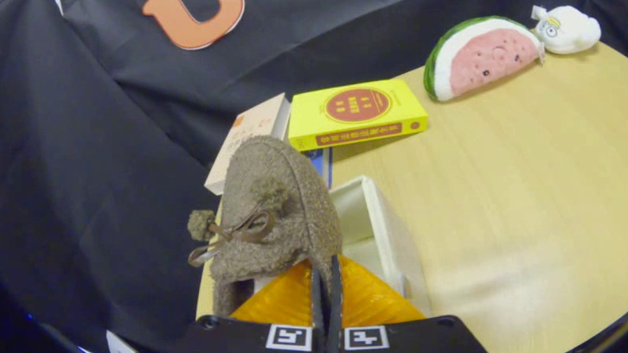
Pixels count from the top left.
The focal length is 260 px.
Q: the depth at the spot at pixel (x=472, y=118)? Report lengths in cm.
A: Roughly 41.7 cm.
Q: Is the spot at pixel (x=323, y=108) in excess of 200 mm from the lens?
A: Yes
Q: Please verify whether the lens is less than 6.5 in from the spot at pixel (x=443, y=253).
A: No
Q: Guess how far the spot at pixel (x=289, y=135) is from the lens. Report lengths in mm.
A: The camera is 475 mm from the spot at pixel (x=289, y=135).
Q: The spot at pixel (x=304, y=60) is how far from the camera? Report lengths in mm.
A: I'd say 702 mm.
